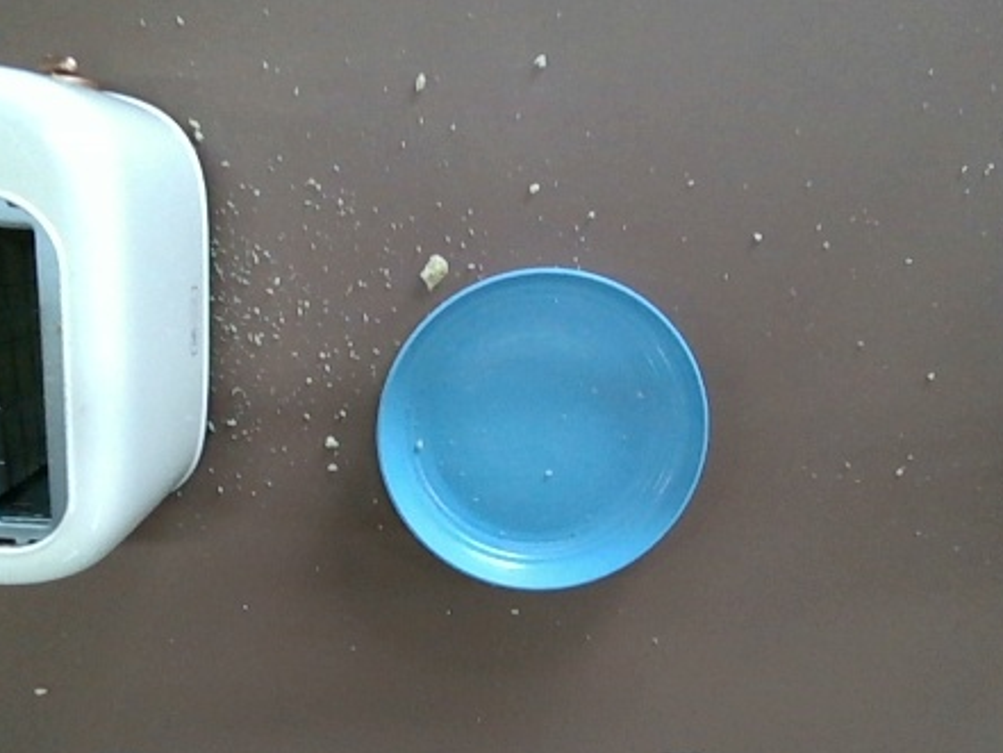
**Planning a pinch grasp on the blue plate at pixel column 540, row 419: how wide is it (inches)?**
7.8 inches

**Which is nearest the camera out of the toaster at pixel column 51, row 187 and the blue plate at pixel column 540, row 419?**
The toaster

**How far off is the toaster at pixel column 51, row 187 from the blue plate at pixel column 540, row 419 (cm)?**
30.0 centimetres

